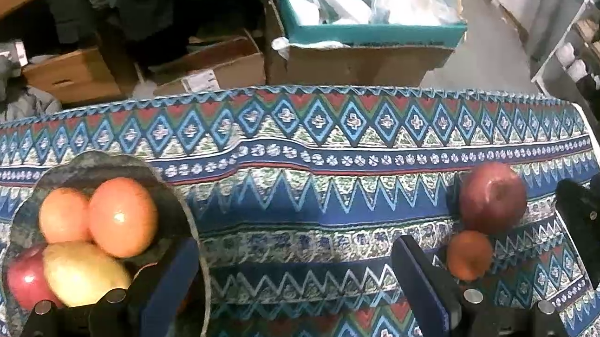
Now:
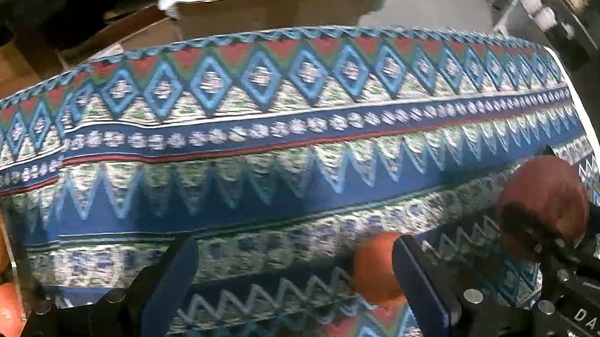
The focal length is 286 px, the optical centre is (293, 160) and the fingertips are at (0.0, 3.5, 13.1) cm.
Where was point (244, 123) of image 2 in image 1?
[377, 153]
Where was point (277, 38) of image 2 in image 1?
[395, 94]
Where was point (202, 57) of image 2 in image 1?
[346, 101]
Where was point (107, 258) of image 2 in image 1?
[284, 240]
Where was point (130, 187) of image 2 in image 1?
[303, 189]
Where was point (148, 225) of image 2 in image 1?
[316, 218]
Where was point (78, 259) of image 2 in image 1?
[258, 241]
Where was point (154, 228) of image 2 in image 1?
[320, 220]
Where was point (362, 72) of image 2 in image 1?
[449, 124]
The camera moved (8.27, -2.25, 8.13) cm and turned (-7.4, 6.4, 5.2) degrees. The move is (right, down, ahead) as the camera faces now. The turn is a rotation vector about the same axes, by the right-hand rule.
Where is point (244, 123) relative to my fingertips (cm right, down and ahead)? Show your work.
In image 1: (377, 153)
Lens distortion: small
With the camera's turn undone = (377, 153) rotated by (7.4, -6.4, -5.2) degrees = (341, 110)
Shift in x = 341 - 244 = 97 px
Pixels from centre = 341 - 293 = 48 px
Depth = (focal length * move right - pixels from centre * move ahead) / shift = (286 * 8.27 - 48 * 8.13) / 97 = (2365.22 - 390.24) / 97 = 1974.98 / 97 = 20.4 cm
Right of the camera = (x - centre x) * depth / focal length = (244 - 293) * 20.4 / 286 = -3.5 cm
Down from the camera = (y - centre y) * depth / focal length = (123 - 160) * 20.4 / 286 = -2.6 cm
From the fingertips = (right, down, depth) - fingertips = (-3.5, -2.6, 20.4) - (0.0, 3.5, 13.1) = (-3.5, -6.1, 7.3) cm
Between the fingers? no
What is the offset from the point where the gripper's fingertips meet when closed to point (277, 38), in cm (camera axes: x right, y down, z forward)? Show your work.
In image 1: (395, 94)
Lens distortion: too large to triangulate
Depth ~ 20.6 cm
Right of the camera ~ -1.2 cm
Down from the camera ~ -9.4 cm
From the fingertips = (right, down, depth) - fingertips = (-1.2, -9.4, 20.6) - (0.0, 3.5, 13.1) = (-1.2, -12.9, 7.5) cm
Between the fingers? no
